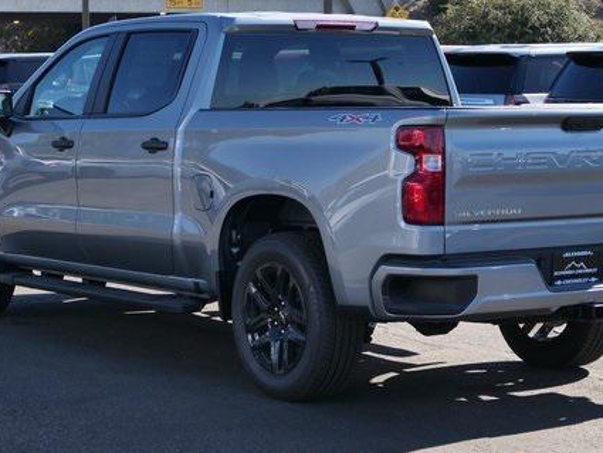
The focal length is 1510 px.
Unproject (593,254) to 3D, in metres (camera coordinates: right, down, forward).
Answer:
(1.43, 0.14, 7.40)

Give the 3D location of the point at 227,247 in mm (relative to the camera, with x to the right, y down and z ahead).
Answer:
(-394, 114, 8096)

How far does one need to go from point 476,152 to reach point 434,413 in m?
1.39

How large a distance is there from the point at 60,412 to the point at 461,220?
2.21 metres

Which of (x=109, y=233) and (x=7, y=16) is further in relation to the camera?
(x=7, y=16)

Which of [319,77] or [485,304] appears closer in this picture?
[485,304]

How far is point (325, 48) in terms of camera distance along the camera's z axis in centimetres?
861

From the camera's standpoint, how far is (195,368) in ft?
28.3

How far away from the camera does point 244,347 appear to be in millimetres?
7880

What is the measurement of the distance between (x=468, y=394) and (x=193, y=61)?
238 centimetres

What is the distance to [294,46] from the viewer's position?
28.0 ft

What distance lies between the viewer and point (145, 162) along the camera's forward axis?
336 inches

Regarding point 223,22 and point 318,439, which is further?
point 223,22

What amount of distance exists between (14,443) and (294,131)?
2.04m

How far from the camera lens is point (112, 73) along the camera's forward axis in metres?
9.09

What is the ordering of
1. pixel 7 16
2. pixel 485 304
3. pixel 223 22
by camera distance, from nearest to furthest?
pixel 485 304, pixel 223 22, pixel 7 16

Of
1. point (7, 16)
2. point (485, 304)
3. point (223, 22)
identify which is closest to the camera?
point (485, 304)

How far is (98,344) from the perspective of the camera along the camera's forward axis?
31.0 feet

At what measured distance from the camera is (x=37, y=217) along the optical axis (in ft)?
31.4

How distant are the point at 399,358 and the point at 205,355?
1159mm

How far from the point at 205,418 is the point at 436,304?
1298 mm

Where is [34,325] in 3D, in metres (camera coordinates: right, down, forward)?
(-1.78, 0.66, 10.13)

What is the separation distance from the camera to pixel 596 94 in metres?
14.6
